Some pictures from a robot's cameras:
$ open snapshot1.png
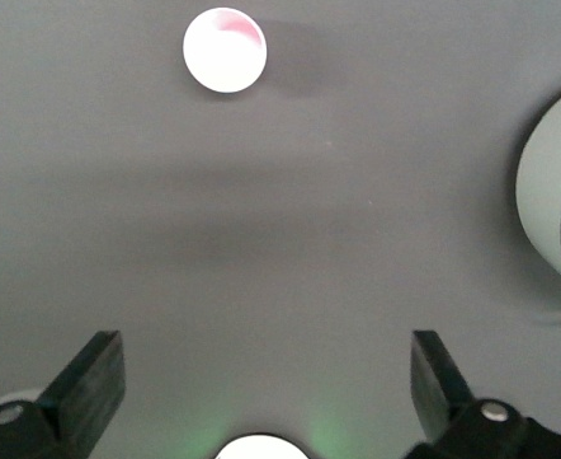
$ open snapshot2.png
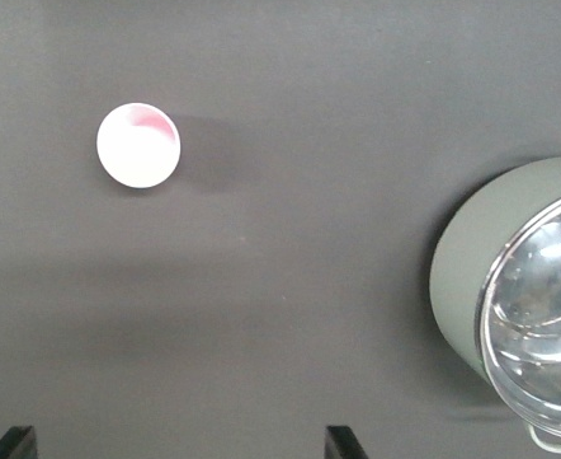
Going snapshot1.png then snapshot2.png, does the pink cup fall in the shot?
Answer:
yes
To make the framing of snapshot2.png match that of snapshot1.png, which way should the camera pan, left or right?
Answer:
left
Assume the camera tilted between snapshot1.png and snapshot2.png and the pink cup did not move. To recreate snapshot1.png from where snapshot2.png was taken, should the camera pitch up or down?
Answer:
down
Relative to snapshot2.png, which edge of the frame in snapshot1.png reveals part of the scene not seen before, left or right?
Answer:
left
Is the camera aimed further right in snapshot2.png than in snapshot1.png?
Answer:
yes
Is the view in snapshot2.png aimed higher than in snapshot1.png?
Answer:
yes
